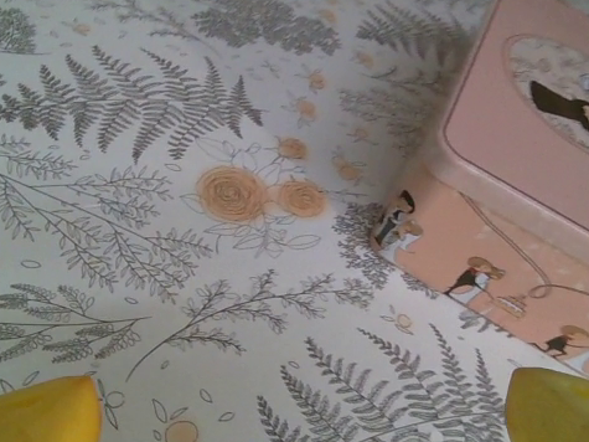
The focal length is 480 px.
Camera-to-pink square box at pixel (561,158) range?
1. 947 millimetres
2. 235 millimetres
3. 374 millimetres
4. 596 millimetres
2.

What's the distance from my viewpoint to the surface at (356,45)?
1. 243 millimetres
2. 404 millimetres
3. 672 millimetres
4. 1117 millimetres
2.

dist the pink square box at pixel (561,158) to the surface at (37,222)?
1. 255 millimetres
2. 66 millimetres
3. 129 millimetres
1.

